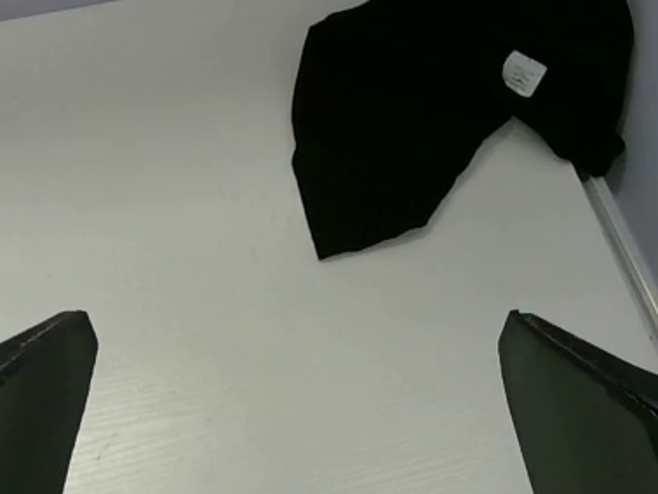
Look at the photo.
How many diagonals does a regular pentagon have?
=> A regular pentagon has five diagonals.
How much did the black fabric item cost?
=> I can't tell its price from the photo.
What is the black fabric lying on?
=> It is lying on a white surface.
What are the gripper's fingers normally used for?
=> Grasping and holding objects
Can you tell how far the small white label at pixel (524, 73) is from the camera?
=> From the lens, the small white label at pixel (524, 73) is about 53.4 cm away.
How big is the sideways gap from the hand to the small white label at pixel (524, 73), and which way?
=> The left-right offset of the small white label at pixel (524, 73) with respect to the end effector is 17.9 cm to the right.
